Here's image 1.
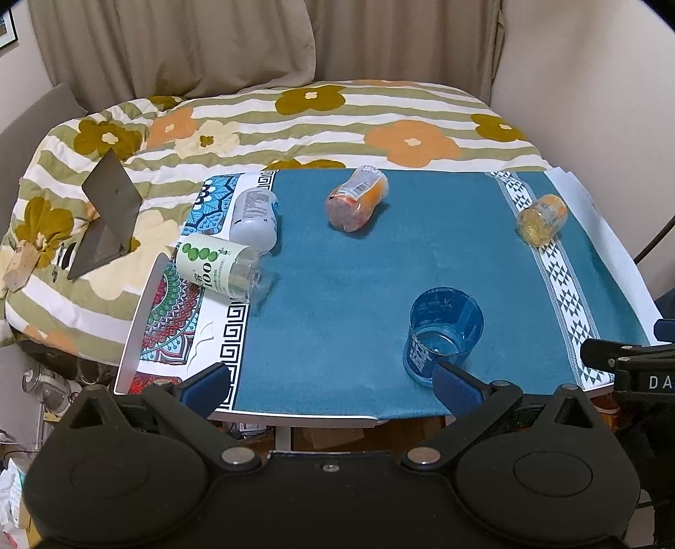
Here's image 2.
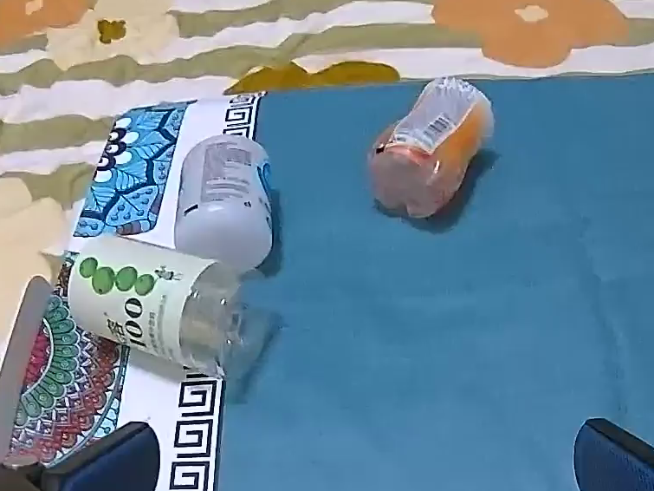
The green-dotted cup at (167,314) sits 32.0 centimeters from the camera.
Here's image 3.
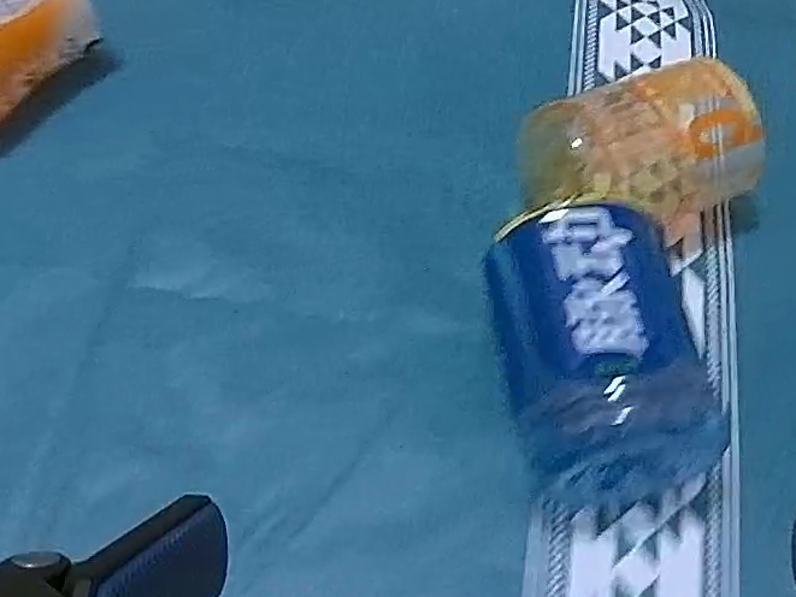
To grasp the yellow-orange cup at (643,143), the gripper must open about 5.6 centimeters.
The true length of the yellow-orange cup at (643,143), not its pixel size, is 9.3 centimeters.
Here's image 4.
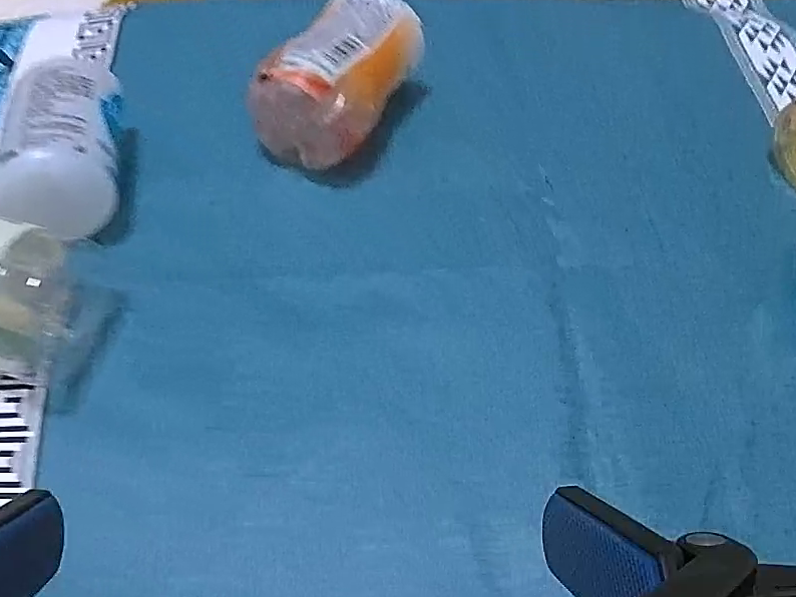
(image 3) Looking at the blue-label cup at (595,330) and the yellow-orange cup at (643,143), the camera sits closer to the blue-label cup.
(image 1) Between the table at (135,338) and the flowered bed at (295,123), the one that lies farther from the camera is the flowered bed.
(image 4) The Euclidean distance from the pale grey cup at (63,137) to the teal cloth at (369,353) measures 15.9 centimeters.
